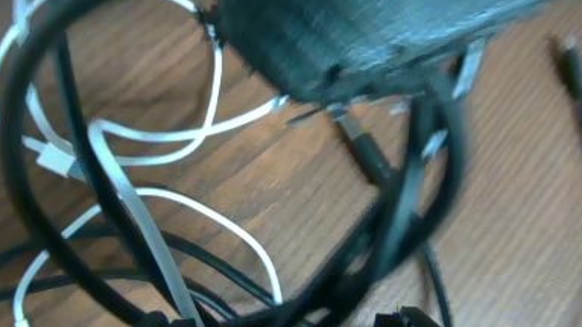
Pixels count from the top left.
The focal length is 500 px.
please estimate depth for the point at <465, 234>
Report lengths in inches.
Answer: approx. 9.2 in
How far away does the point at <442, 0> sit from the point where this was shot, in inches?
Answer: approx. 2.3 in
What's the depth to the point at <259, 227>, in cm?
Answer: approx. 21.8 cm
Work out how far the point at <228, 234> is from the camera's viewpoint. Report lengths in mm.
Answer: approx. 215 mm
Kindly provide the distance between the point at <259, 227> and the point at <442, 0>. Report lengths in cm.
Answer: approx. 16.9 cm
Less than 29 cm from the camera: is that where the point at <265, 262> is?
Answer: yes
